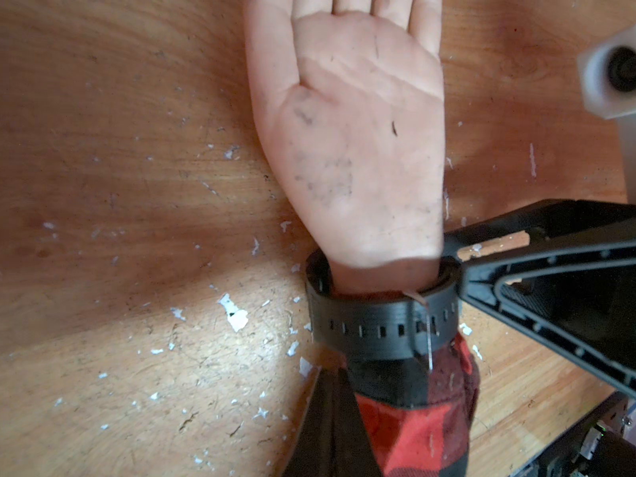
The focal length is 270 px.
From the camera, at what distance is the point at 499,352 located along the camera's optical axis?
0.773 feet

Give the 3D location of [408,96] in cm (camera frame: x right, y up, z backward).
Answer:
(3.8, 5.5, -10.6)

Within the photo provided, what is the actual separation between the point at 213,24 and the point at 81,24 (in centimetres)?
4.6

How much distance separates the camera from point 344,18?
0.102 m

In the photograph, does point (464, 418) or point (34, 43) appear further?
point (464, 418)

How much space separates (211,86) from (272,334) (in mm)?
118

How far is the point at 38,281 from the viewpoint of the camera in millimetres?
109

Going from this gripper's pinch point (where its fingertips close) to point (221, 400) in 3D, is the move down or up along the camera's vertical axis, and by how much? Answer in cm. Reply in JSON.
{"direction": "down", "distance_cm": 3.0}

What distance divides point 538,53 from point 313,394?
0.926 feet

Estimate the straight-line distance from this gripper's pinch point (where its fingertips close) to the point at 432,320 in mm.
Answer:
48

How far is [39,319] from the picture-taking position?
0.111 m

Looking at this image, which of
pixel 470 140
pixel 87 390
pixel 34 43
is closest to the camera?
pixel 34 43

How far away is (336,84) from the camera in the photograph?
99 mm

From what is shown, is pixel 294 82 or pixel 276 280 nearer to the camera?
pixel 294 82

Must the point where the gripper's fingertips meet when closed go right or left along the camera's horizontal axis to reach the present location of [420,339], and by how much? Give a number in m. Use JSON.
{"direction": "right", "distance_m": 0.037}

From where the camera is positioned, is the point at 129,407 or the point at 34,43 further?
the point at 129,407

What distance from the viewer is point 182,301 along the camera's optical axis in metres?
0.129

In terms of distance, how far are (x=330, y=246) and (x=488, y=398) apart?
23.5cm

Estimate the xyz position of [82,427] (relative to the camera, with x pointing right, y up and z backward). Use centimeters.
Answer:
(-10.0, -7.5, -12.2)

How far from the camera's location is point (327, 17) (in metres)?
0.100

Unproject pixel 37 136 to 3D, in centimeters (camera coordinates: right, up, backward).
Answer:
(-10.2, 3.5, -10.2)

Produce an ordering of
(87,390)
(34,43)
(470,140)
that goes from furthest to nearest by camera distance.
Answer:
(470,140), (87,390), (34,43)

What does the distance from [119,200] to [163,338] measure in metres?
0.060

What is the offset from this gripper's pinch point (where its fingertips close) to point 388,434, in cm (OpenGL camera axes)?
(2.5, -2.9, -1.7)

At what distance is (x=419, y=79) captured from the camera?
108 mm

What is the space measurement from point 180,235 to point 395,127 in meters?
0.104

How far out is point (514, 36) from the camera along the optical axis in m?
0.188
